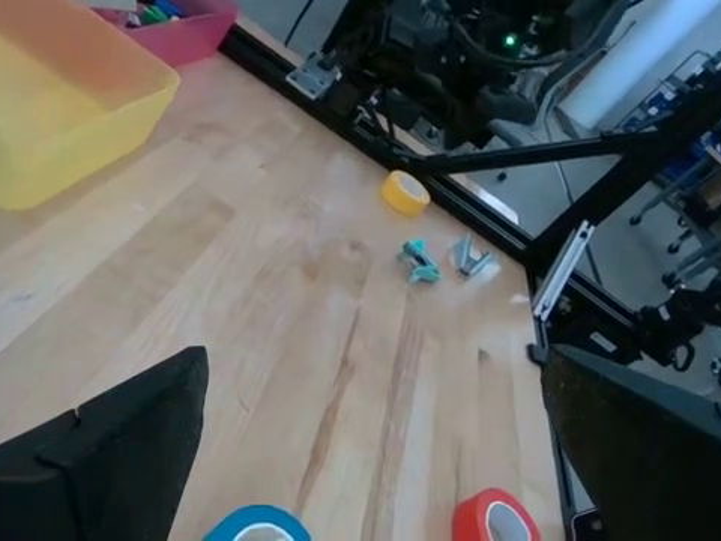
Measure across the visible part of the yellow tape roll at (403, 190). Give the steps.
Physical size ≈ 5.9 cm
Edges: (386, 178), (422, 208)
Size in the image = sqrt((422 - 386)^2 + (208 - 178)^2) = 47 px
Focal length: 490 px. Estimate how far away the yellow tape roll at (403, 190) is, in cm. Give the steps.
Distance from the camera = focal length * physical size / size in the image = 490 * 5.9 / 47 = 61.5 cm
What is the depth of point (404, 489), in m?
0.339
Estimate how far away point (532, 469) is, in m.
0.425
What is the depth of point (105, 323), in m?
0.303
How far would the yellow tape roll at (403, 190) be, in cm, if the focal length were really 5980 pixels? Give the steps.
Distance from the camera = focal length * physical size / size in the image = 5980 * 5.9 / 47 = 750.7 cm
